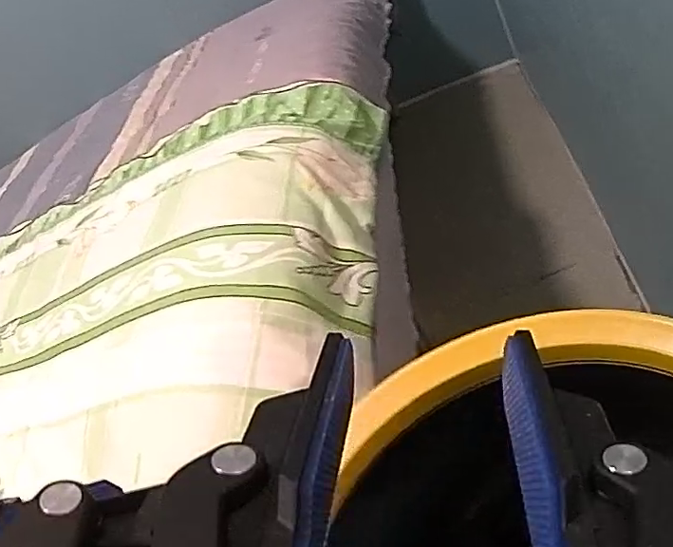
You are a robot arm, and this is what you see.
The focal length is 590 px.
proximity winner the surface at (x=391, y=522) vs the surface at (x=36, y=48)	the surface at (x=391, y=522)
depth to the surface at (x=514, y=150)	1295mm
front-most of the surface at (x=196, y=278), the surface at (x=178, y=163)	the surface at (x=196, y=278)
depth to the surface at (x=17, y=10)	1544mm
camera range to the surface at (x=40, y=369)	593mm
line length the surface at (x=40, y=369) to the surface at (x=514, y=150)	1100mm
